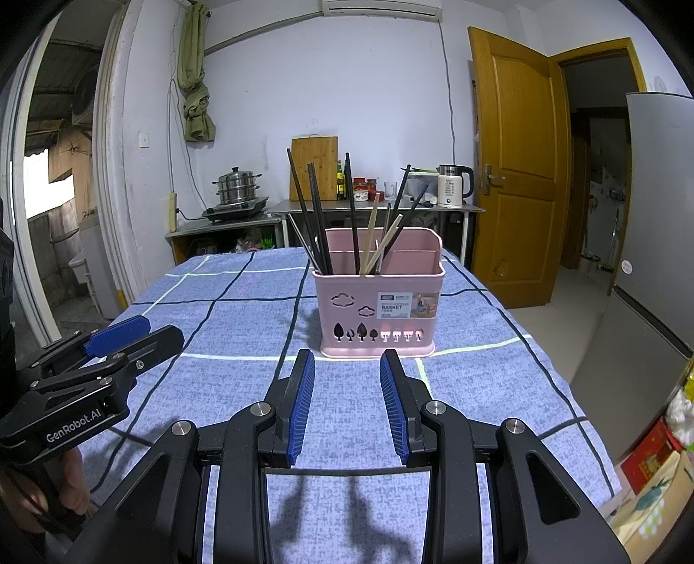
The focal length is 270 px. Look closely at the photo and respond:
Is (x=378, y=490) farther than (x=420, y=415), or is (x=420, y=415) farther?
(x=378, y=490)

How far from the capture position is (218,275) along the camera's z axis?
58.8cm

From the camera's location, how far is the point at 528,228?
1.43 m

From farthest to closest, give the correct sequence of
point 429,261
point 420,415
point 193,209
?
point 193,209, point 429,261, point 420,415

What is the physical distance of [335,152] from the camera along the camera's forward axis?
1.53 metres

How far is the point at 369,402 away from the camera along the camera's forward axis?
0.835 ft

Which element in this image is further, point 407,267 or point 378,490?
point 407,267

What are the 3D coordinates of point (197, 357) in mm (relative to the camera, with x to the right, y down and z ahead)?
(-205, 91, 323)

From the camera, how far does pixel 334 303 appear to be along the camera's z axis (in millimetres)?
296

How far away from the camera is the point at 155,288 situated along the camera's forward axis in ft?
1.76

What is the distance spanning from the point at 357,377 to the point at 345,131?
168.7cm

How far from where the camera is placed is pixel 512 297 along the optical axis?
5.407 feet

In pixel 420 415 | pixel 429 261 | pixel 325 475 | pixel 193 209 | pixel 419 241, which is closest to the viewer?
pixel 420 415

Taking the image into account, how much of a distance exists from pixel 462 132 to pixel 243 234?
1.61m

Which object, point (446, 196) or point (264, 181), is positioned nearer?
point (446, 196)

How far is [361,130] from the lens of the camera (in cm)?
152.3

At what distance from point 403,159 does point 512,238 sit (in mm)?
890

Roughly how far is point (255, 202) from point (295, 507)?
4.804ft

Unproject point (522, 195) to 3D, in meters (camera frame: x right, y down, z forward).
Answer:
(1.123, -0.607, 1.338)

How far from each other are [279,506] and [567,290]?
109.69 inches

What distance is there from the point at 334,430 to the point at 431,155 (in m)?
1.81

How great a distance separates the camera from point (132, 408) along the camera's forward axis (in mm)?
225

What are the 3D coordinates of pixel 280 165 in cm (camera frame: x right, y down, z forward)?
(-43.3, -84.6, 162.1)
